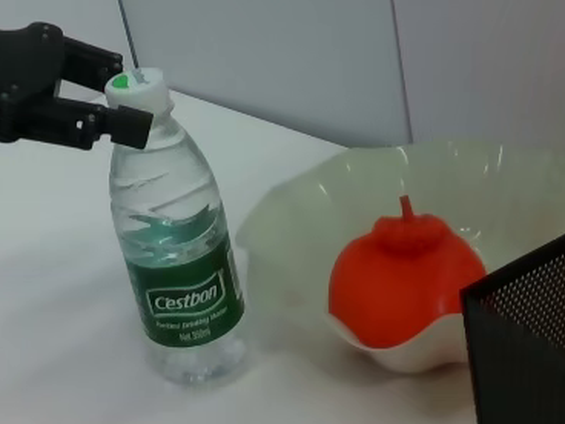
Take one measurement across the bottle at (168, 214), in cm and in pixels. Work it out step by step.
Real size ≈ 16.8 cm
Opposite edges: (135, 71), (205, 376)
Apparent size = √((205 − 135)² + (376 − 71)²) = 313 px
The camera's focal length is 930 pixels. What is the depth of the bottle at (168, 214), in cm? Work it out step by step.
Depth = focal length × real size ÷ apparent size = 930 × 16.8 ÷ 313 = 49.9 cm
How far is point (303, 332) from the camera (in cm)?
55.9
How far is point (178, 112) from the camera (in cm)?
94.0
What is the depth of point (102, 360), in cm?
57.8
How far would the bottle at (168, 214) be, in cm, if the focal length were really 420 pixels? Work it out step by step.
Depth = focal length × real size ÷ apparent size = 420 × 16.8 ÷ 313 = 22.5 cm
